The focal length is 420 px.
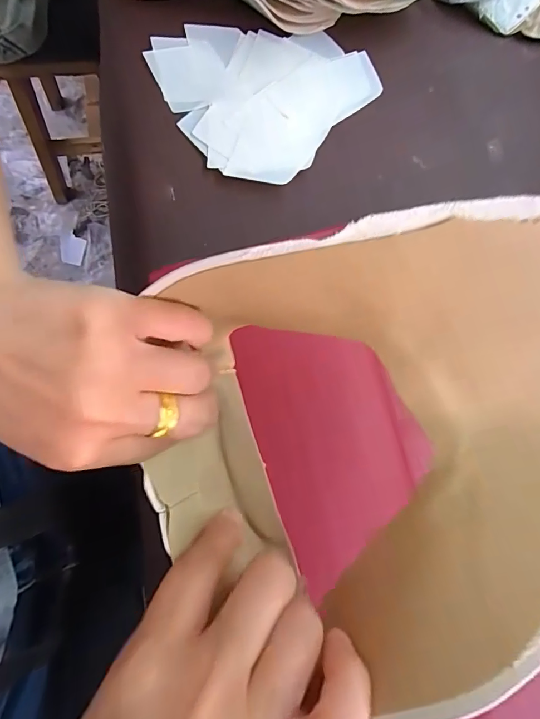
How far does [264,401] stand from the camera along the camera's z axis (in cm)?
25.9

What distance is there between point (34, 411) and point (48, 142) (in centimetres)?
96.5

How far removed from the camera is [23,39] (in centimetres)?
49.5

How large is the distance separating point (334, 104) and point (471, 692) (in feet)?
1.134

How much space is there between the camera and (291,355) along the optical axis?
0.255 meters

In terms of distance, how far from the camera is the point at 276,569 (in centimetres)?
18.3

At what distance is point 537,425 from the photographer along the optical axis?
0.159 metres

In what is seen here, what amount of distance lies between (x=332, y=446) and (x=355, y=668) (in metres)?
0.110

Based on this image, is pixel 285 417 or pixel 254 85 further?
pixel 254 85

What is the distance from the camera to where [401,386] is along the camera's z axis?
0.168m

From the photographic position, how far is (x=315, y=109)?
0.305m

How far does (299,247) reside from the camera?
12.4 centimetres

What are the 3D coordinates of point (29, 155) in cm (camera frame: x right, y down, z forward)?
(-65.1, -56.9, 104.0)

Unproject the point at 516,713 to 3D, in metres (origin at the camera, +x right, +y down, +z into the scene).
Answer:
(0.119, 0.159, 0.246)

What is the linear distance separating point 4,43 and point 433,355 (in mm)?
709

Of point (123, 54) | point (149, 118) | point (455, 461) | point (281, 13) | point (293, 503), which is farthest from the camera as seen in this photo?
point (149, 118)

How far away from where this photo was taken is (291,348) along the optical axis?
254 mm

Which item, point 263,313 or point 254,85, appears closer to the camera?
point 263,313

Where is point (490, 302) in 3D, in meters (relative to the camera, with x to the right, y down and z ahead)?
(0.076, -0.022, 0.140)

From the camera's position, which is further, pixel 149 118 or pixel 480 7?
pixel 149 118

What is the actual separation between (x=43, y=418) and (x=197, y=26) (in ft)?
1.132

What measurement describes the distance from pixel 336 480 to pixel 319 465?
1.2 centimetres

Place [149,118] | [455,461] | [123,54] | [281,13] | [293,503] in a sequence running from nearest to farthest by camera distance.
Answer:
[455,461] → [293,503] → [281,13] → [123,54] → [149,118]
